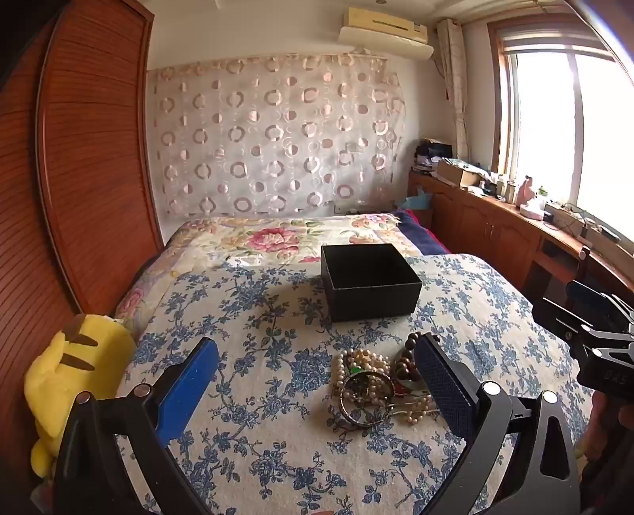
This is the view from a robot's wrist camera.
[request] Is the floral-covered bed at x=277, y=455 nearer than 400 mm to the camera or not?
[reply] yes
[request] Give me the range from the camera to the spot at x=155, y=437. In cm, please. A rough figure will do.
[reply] 4 cm
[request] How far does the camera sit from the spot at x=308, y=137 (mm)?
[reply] 1891 mm
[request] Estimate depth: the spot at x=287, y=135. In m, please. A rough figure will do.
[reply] 1.85 m
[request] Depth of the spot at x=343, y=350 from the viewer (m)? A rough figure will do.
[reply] 0.28 m
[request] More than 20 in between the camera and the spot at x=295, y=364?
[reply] no
